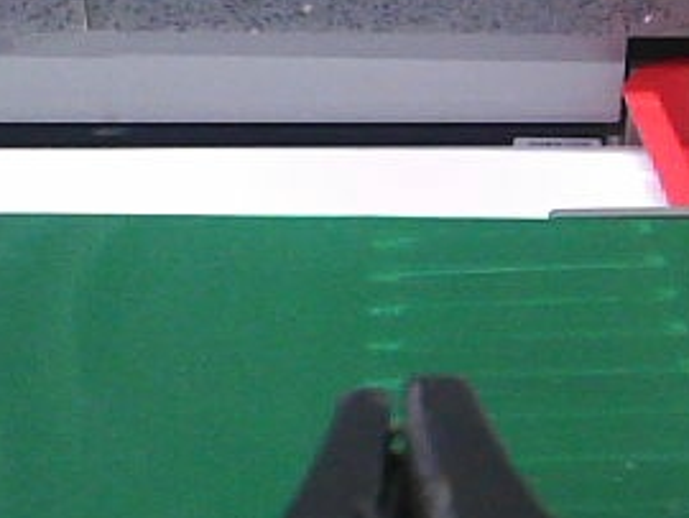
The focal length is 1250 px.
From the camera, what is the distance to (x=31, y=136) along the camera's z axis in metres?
0.556

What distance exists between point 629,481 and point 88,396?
0.405ft

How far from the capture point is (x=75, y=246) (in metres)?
0.353

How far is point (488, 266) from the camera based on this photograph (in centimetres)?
33.9

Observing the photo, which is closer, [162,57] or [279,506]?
[279,506]

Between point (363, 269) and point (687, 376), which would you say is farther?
point (363, 269)

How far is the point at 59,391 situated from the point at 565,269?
134mm

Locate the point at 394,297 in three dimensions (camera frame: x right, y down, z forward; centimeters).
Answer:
(1.3, 1.0, 32.9)

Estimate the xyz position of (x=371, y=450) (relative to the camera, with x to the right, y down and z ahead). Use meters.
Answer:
(0.002, 0.015, 0.100)

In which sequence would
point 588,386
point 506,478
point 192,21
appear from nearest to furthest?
point 506,478, point 588,386, point 192,21

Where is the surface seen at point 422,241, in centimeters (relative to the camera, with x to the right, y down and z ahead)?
(2.2, -0.5, 35.1)

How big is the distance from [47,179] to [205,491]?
0.284 metres

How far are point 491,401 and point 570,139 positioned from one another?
278mm

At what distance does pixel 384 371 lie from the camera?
0.304m

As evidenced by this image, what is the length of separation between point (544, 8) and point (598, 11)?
0.071 ft

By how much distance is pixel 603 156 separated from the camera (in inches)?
20.93

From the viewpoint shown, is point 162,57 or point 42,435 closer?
point 42,435

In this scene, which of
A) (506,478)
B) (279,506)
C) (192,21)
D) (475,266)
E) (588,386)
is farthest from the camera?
(192,21)

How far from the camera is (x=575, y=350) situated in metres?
0.309

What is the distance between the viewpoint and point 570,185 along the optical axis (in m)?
0.514

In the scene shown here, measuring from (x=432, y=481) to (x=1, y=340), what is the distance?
0.787 feet

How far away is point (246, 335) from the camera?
31.7 centimetres

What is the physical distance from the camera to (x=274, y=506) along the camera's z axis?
0.876ft
